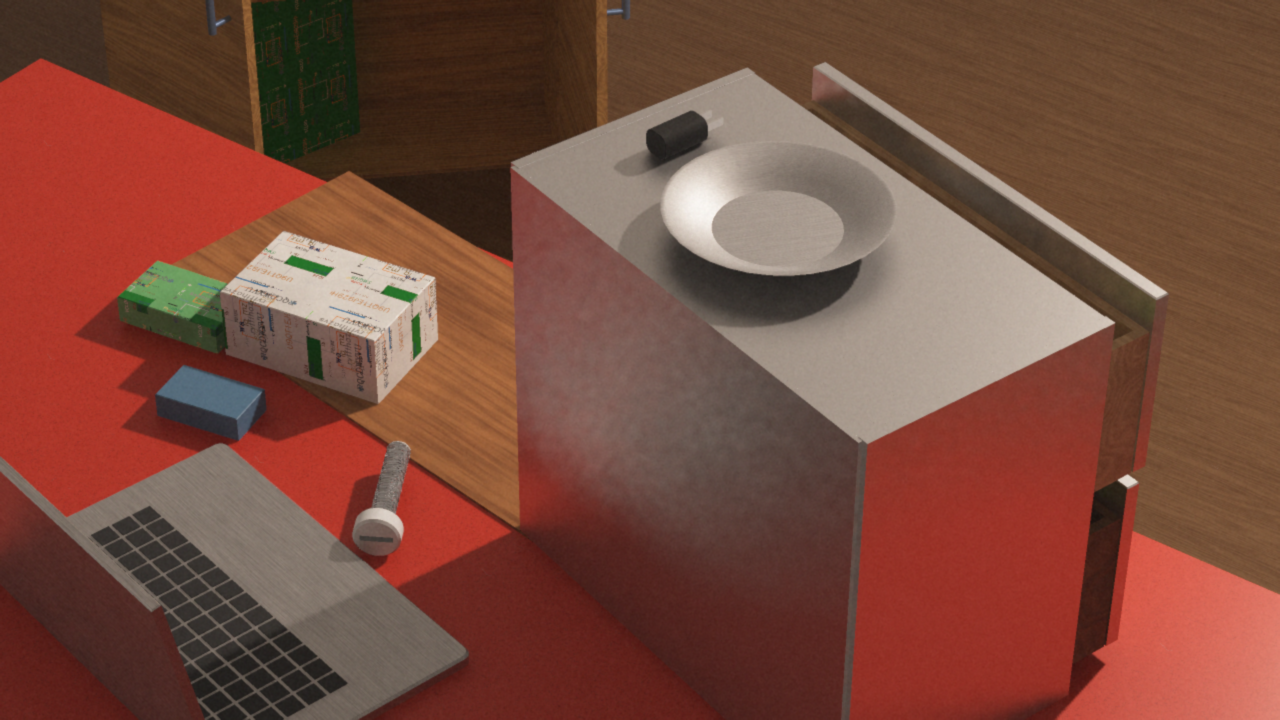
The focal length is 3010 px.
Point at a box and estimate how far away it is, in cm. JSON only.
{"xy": [330, 316], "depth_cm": 247.0}
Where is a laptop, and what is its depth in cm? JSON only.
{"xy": [221, 597], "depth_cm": 228.2}
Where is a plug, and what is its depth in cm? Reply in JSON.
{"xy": [680, 133], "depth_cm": 215.5}
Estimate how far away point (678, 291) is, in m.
2.034
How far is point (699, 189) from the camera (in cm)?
210.7
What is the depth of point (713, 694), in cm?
219.5
